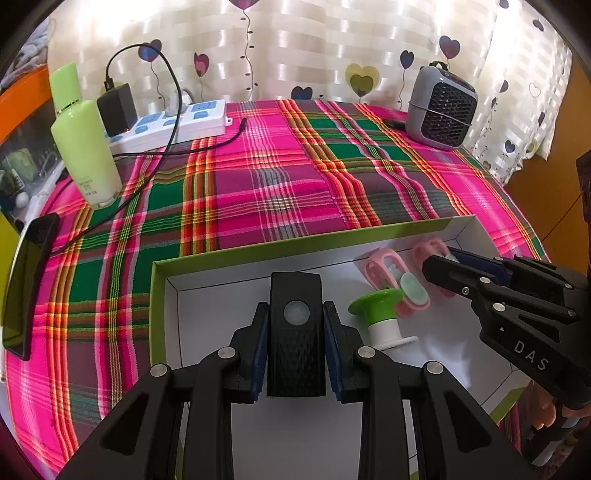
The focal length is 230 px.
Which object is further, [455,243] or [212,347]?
[455,243]

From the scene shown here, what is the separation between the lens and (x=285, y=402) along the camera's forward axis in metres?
0.101

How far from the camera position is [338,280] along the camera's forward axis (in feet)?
0.471

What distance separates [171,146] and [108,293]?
18.6 cm

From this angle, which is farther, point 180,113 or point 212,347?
point 180,113

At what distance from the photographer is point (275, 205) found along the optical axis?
0.580 ft

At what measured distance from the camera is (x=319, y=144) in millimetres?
243

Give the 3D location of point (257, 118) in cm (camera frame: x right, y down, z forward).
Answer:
(-5.3, -18.3, 27.3)

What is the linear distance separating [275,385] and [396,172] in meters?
0.236

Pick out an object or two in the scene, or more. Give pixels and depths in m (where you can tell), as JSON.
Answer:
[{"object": "dark phone", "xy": [30, 284]}, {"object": "loose pink clip", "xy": [395, 281], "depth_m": 0.124}, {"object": "white power strip", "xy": [170, 121], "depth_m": 0.217}, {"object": "black adapter", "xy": [116, 109]}, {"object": "grey fan heater", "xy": [441, 107], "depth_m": 0.227}, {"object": "pale green bottle", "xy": [85, 148]}]

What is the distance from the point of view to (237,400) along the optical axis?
6.3 centimetres

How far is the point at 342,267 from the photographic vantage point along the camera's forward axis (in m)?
0.148

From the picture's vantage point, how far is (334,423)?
0.095 metres

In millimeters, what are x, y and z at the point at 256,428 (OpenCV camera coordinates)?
(-20, 93, 91)

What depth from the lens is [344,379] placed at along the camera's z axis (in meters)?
0.067

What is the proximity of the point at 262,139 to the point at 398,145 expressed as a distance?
18.5cm

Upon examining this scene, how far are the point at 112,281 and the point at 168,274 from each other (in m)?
0.067
